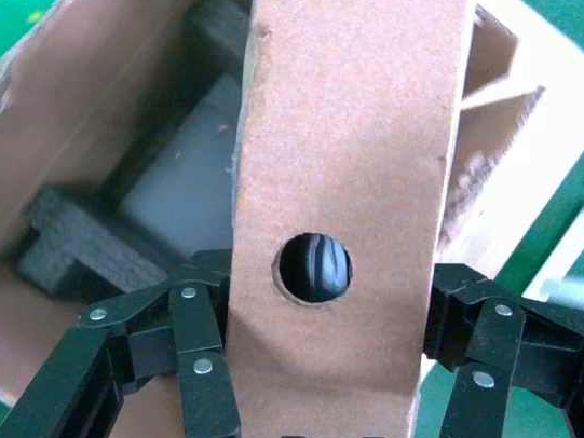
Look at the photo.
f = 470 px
Operator: distance from camera to pixel column 559, row 216 (cm)?
Robot: roughly 59.9 centimeters
Operator: Is it the case that pixel column 119, row 168 lies farther from the camera than pixel column 89, row 50?
Robot: yes
Operator: What distance separates pixel column 392, row 424 from the camera (cm)?
Robot: roughly 12.0 centimeters
Operator: Measure how far pixel column 558, row 29 and pixel column 44, row 333 are from each other. Measure in cm.
Robot: roughly 66.5 centimeters
